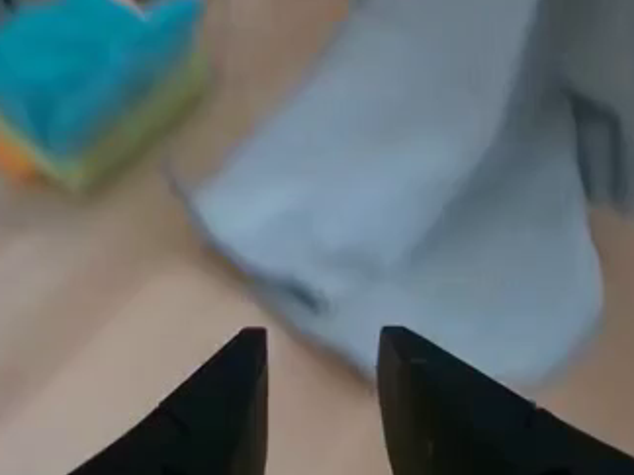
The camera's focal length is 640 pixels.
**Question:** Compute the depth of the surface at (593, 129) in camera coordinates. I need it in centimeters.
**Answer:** 40.3 centimeters

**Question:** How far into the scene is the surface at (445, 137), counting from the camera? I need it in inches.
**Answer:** 15.0 inches

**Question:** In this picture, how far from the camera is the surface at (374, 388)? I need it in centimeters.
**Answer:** 33.1 centimeters

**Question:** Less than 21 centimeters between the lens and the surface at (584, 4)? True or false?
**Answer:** False

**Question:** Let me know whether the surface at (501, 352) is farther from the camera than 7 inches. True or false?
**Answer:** True

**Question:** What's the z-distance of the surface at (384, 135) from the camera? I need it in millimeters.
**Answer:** 395 millimeters

